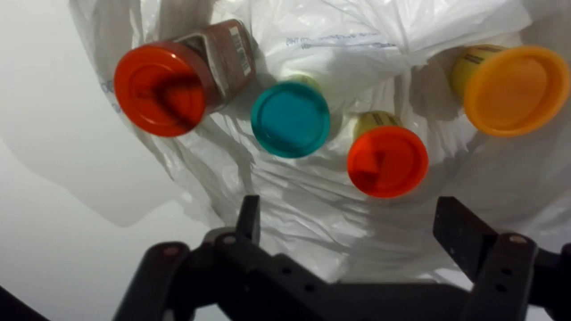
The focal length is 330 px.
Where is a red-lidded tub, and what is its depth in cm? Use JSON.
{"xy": [387, 161], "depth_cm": 20.3}
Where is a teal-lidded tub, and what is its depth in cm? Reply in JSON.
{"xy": [290, 120], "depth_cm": 20.2}
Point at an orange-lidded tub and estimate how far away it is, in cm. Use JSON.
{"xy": [515, 91], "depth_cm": 17.9}
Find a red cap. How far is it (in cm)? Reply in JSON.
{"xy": [160, 88], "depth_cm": 14.5}
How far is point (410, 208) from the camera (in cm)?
26.4
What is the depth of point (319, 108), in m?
0.197
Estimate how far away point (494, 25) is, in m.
0.202
